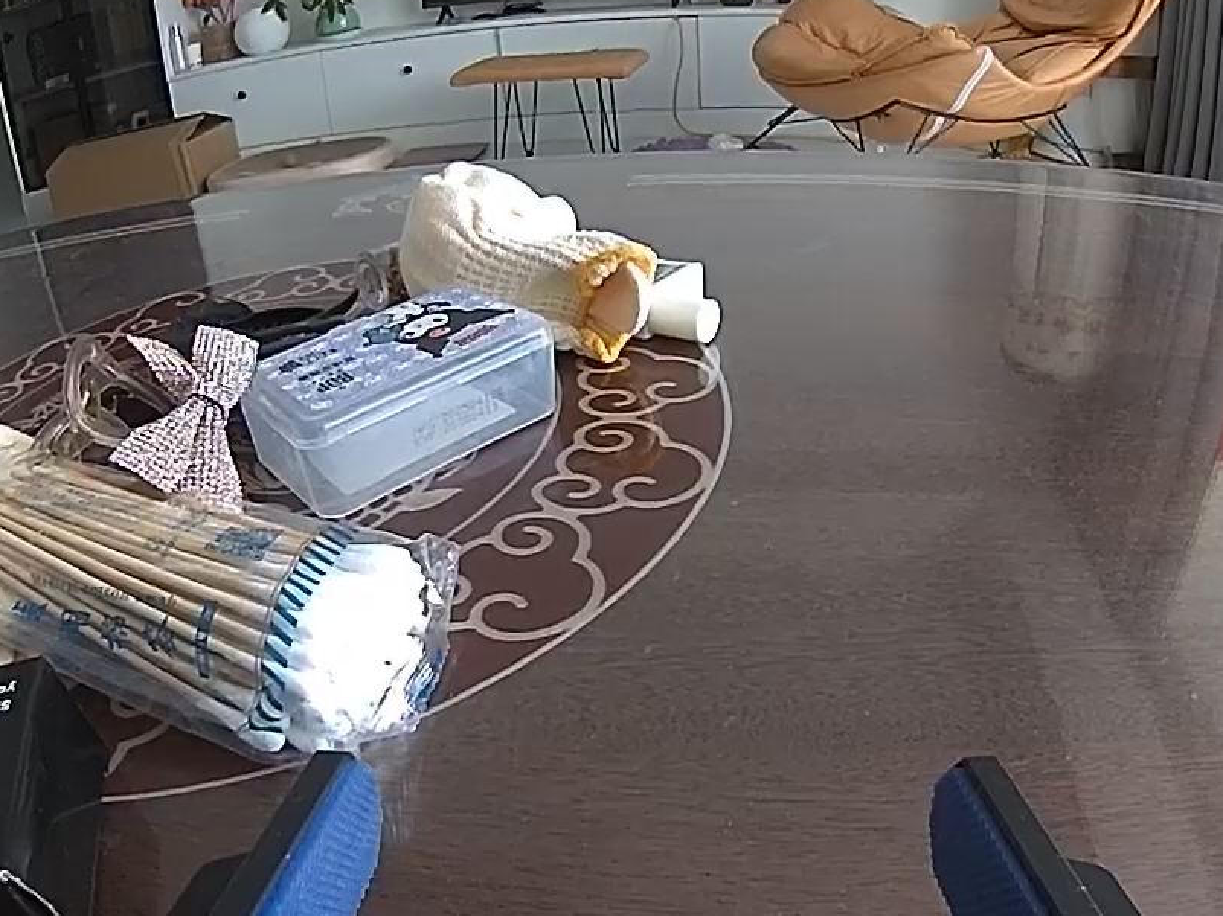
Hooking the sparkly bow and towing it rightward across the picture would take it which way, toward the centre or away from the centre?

toward the centre

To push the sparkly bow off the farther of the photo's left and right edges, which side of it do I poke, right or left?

left

